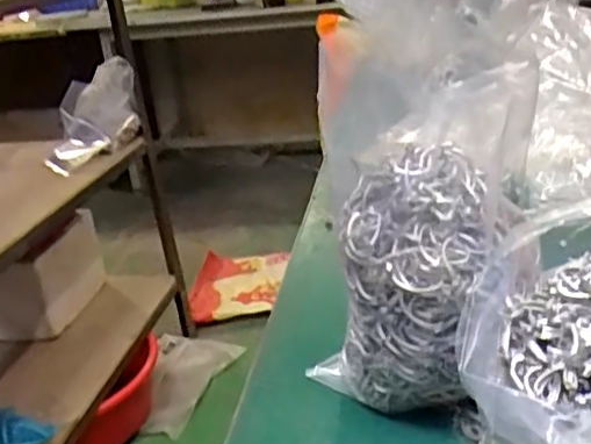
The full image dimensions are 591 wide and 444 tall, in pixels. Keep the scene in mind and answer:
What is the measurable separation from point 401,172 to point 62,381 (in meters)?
1.312

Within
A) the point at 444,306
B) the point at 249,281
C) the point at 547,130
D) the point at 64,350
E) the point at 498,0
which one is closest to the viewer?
the point at 444,306

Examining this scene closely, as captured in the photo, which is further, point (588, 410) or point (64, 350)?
point (64, 350)

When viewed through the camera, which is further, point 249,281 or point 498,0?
point 249,281

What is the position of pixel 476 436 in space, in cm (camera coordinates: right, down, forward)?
(11.2, 13.2, 42.7)

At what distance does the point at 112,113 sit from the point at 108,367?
0.567 m

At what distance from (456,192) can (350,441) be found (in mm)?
171

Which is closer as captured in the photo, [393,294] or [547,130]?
[393,294]

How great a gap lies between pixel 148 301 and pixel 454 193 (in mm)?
1429

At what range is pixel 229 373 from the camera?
5.677 feet

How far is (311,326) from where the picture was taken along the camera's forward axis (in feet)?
1.911

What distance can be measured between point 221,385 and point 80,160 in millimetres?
612

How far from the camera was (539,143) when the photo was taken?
577mm

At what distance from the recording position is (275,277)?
214.0 centimetres

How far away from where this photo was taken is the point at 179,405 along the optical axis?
5.494 ft

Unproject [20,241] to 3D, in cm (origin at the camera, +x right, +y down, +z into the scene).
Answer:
(-51.3, 3.6, 134.3)

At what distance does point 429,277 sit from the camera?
38.5 cm

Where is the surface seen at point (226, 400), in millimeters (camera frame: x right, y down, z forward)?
(-158, 413, 1639)

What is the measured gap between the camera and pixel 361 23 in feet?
4.507

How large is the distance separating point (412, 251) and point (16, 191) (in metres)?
1.290

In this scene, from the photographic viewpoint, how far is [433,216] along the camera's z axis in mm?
394

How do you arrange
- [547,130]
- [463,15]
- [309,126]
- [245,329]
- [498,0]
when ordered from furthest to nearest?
[309,126] > [245,329] > [463,15] > [498,0] > [547,130]

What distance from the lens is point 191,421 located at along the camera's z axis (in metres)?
1.615
